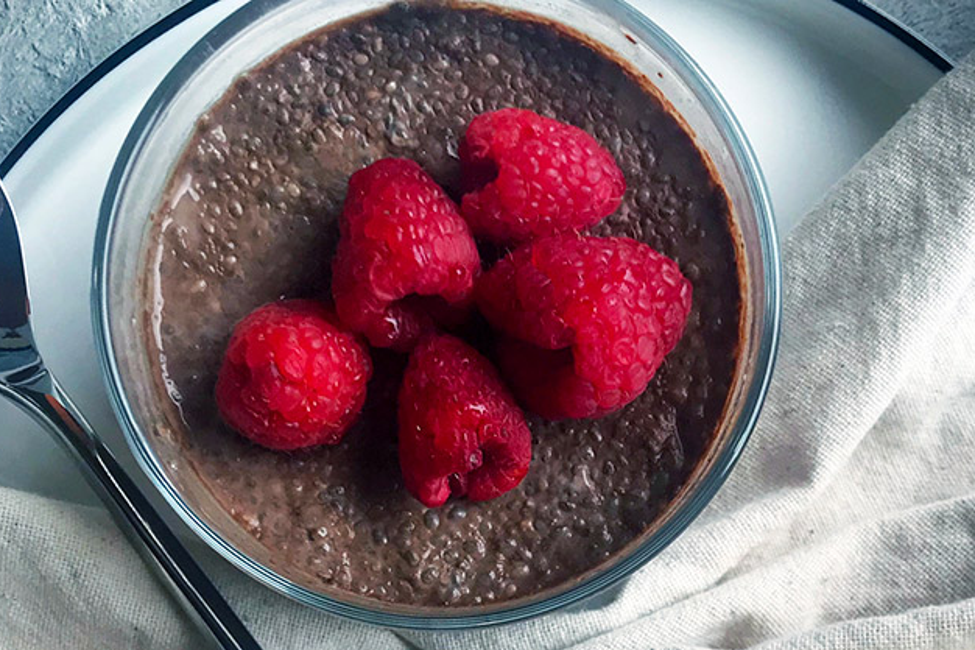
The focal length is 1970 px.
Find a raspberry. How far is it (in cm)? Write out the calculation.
Location: (583, 321)
Edge pixels: (499, 342), (689, 293)
Apparent size = √((689 - 499)² + (342 - 293)²) = 196 px
Physical size ≈ 2.4 cm
Depth = focal length × physical size / apparent size = 1970 × 2.4 / 196 = 24.1 cm
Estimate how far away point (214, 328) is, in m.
0.258
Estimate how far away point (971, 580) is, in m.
0.262
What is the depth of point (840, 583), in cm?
26.5
